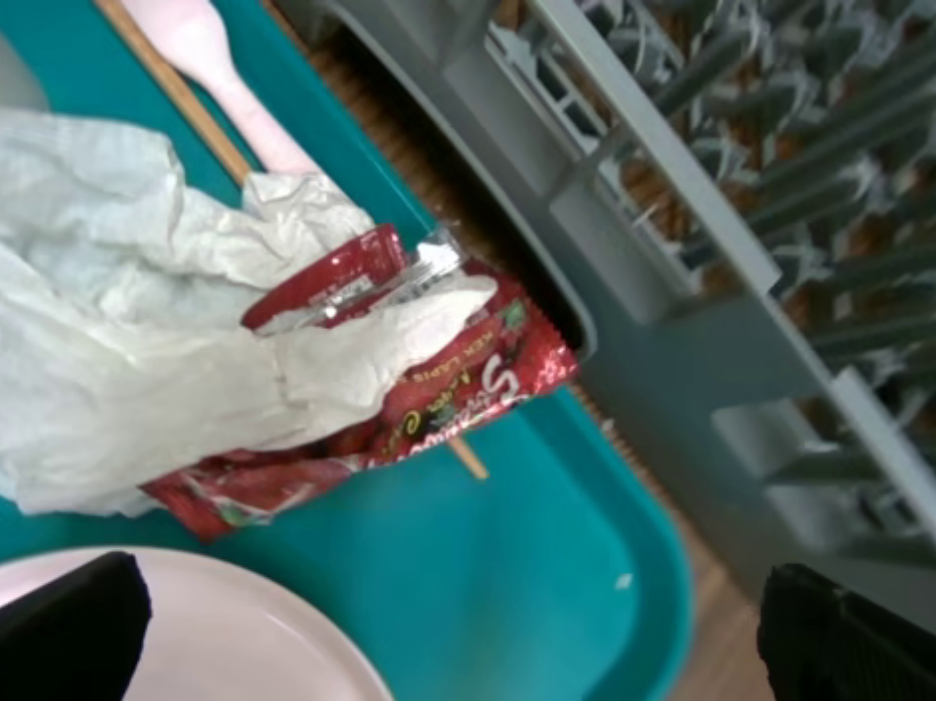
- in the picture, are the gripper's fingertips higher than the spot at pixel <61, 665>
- yes
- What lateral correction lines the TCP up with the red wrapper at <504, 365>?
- 0.014 meters right
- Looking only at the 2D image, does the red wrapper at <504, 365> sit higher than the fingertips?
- yes
